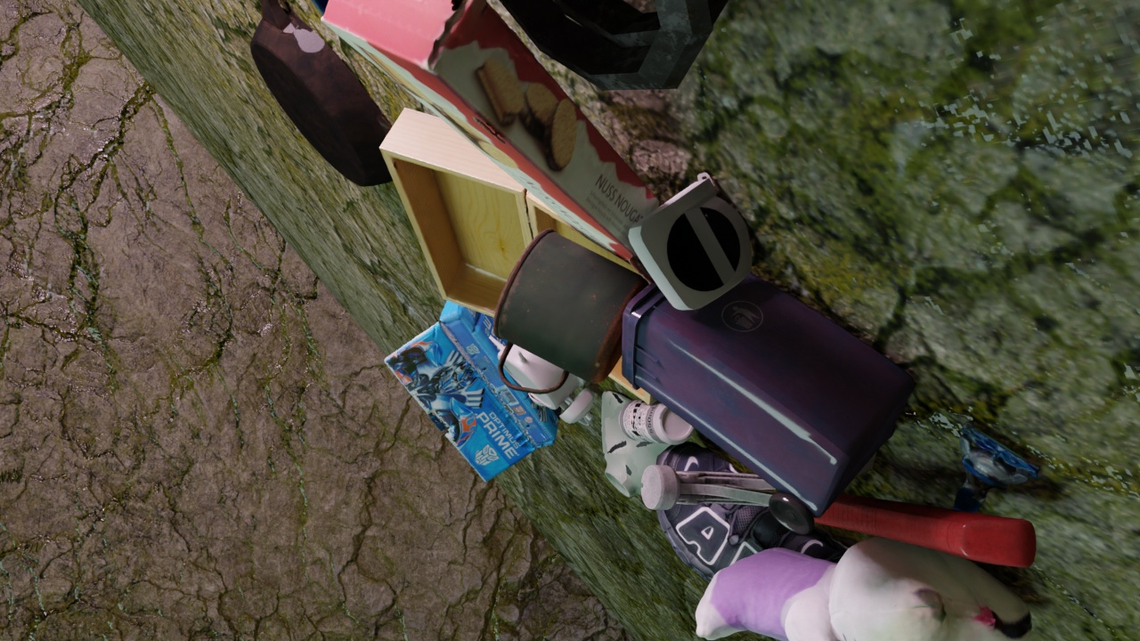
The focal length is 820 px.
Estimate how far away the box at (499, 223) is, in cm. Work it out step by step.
Edges: (419, 111), (618, 264)
Real size ≈ 21.8 cm
Apparent size = √((618 − 419)² + (264 − 111)²) = 251 px
Depth = focal length × real size ÷ apparent size = 820 × 21.8 ÷ 251 = 71.2 cm
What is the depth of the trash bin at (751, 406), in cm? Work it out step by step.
Edges: (644, 288), (874, 454)
Real size ≈ 17.5 cm
Apparent size = √((874 − 644)² + (454 − 288)²) = 284 px
Depth = focal length × real size ÷ apparent size = 820 × 17.5 ÷ 284 = 50.5 cm
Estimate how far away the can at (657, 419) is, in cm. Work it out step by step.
Edges: (619, 418), (694, 429)
Real size ≈ 7.4 cm
Apparent size = √((694 − 619)² + (429 − 418)²) = 76 px
Depth = focal length × real size ÷ apparent size = 820 × 7.4 ÷ 76 = 79.8 cm
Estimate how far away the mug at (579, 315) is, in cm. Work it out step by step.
Edges: (501, 293), (621, 354)
Real size ≈ 9.2 cm
Apparent size = √((621 − 501)² + (354 − 293)²) = 135 px
Depth = focal length × real size ÷ apparent size = 820 × 9.2 ÷ 135 = 55.9 cm
